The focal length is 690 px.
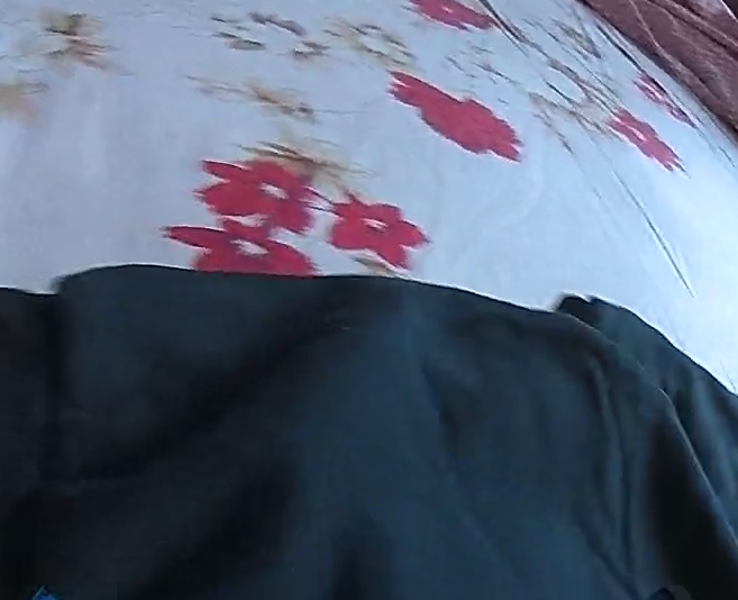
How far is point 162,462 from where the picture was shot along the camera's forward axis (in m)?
0.164

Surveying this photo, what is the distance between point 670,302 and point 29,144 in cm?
39.1

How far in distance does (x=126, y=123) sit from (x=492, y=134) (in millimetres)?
262

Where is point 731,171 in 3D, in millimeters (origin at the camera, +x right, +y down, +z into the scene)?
(453, -176, 778)

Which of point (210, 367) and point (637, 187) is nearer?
point (210, 367)

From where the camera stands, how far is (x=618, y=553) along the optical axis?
0.230 metres

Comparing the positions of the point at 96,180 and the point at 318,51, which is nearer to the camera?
the point at 96,180

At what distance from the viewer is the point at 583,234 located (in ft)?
1.420

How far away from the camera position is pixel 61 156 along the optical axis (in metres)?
0.263

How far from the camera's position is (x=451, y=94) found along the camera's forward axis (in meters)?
0.481

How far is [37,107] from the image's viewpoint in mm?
277

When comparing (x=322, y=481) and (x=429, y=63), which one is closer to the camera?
(x=322, y=481)

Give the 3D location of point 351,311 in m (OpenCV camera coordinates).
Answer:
(-0.006, 0.004, 0.224)

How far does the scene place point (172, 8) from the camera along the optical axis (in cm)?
39.2

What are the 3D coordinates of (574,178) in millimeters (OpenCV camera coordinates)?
(150, -92, 489)

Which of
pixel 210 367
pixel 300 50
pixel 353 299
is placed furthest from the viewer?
pixel 300 50

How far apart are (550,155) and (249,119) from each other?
24.9cm

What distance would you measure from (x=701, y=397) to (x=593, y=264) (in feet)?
0.404

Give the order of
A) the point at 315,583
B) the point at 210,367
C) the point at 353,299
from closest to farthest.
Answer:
1. the point at 315,583
2. the point at 210,367
3. the point at 353,299

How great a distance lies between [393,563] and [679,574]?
140 mm

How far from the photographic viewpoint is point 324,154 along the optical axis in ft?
1.148

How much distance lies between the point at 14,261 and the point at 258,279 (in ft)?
0.290

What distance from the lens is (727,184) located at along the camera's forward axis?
0.726 meters
